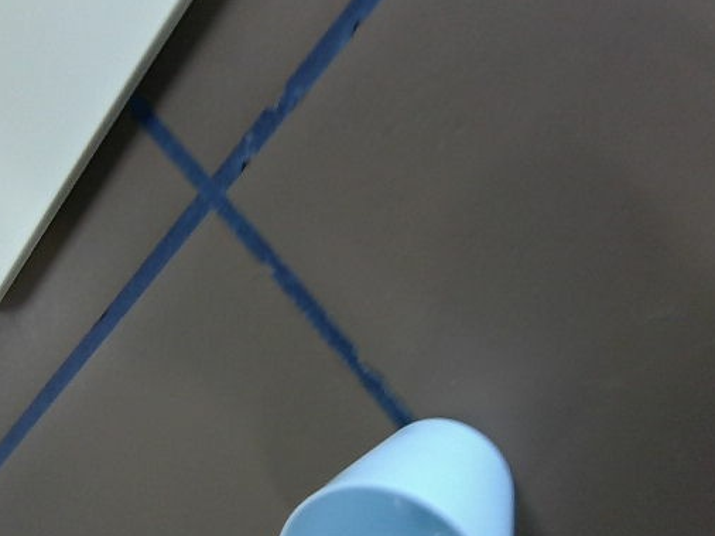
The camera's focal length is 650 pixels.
### Compared to the point at (331, 136), how much farther from the lens is the point at (4, 340)?
A: 7 inches
B: 3 inches
B

### Could you estimate how far the point at (267, 184) is from the camera?
A: 11 inches
B: 22 inches
C: 41 inches
D: 77 inches
A

### In terms of distance to the camera, which is greater: the point at (41, 321) or the point at (394, 65)?
A: the point at (41, 321)
B: the point at (394, 65)
A

### Find the depth of the point at (686, 535).
A: 17 inches
B: 10 inches
C: 31 inches
D: 55 inches
B

### How far is the point at (331, 136) located from the point at (41, 321)?
A: 8 inches
B: 4 inches
A

### Tell me how far into the scene the point at (613, 72) sits, measured from the camera.
A: 19 inches
B: 9 inches
B

### Kindly provide the distance between the point at (394, 65) and the point at (4, 340).
A: 38 inches
B: 20 inches
C: 11 inches
D: 72 inches
C

